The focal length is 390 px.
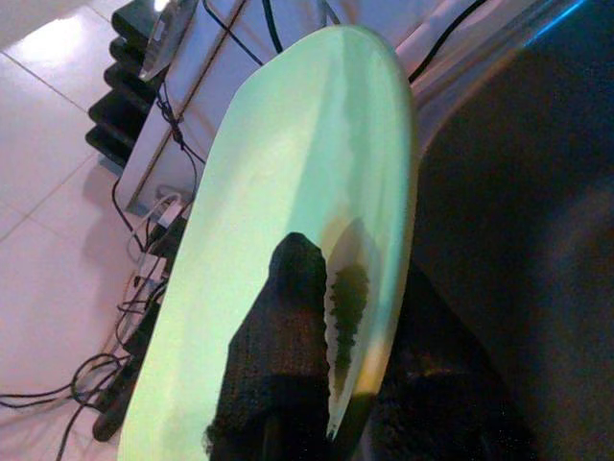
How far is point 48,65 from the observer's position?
863mm

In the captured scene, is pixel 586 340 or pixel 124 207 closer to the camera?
pixel 586 340

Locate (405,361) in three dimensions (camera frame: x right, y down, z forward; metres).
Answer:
(0.016, 0.021, 0.061)

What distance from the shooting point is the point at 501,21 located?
1.015ft

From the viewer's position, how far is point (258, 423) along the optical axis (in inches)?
2.23

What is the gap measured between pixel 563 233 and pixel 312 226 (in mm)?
273

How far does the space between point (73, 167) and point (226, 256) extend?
29.77 inches

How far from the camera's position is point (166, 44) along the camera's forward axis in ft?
1.44

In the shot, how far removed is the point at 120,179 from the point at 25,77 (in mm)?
323

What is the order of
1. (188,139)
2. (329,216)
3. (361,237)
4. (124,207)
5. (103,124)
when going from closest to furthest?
(361,237)
(329,216)
(188,139)
(103,124)
(124,207)

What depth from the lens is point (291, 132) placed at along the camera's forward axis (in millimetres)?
190

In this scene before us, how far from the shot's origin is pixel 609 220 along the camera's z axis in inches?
12.15

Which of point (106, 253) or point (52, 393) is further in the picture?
point (106, 253)

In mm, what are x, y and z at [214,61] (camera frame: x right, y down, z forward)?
(-114, -204, 478)

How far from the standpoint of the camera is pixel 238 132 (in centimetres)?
23.1

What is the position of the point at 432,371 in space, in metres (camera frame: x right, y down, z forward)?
(0.019, 0.022, 0.059)

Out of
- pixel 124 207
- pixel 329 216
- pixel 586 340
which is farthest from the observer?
pixel 124 207

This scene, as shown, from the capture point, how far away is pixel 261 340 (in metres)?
0.06

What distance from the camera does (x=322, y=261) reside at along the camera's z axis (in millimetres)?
87

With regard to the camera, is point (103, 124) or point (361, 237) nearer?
point (361, 237)

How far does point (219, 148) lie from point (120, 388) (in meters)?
0.45

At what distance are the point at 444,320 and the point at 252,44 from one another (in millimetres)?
442

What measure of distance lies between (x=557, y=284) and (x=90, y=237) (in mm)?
792
